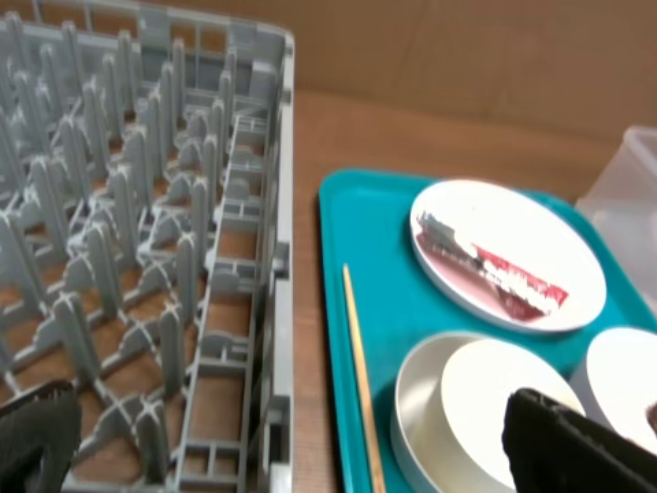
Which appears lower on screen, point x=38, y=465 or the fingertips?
point x=38, y=465
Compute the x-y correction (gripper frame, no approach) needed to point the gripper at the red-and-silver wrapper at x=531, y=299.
19.0 centimetres to the right and 12.0 centimetres down
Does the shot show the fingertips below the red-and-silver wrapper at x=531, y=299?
yes
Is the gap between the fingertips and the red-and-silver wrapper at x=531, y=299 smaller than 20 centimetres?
no
